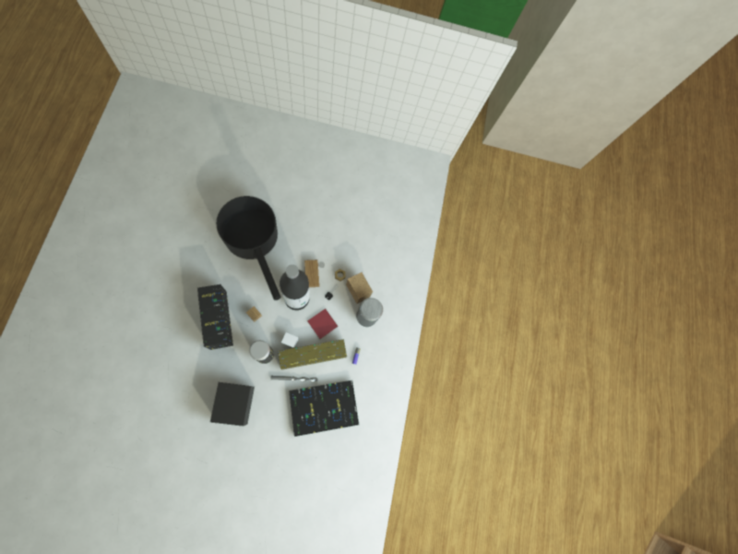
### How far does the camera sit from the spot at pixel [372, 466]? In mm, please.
Approximately 1209 millimeters.

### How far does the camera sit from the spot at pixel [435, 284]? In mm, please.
Approximately 2055 millimeters.

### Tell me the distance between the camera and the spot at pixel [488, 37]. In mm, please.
Approximately 1041 millimeters.

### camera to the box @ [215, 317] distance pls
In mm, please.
Approximately 1181 millimeters.

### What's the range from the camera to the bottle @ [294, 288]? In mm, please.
Approximately 1095 millimeters.

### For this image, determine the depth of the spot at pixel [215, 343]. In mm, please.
Approximately 1162 millimeters.

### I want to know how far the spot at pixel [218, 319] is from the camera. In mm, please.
Approximately 1180 millimeters.

